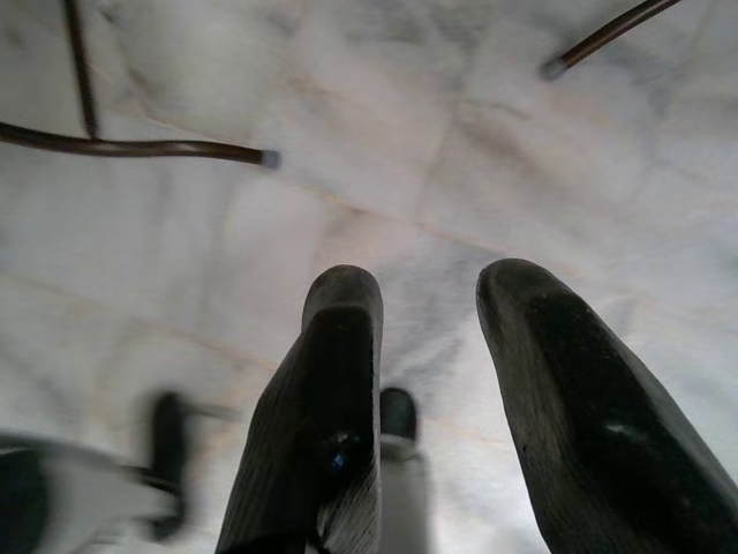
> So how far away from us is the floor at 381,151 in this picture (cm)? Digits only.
67.6
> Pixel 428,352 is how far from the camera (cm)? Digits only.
63.5
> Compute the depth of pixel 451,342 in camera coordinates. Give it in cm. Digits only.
63.3
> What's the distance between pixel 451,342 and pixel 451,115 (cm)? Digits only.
32.4
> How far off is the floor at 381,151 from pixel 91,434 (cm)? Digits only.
58.9
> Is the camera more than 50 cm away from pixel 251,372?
Yes
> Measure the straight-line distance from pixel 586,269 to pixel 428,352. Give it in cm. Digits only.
24.2
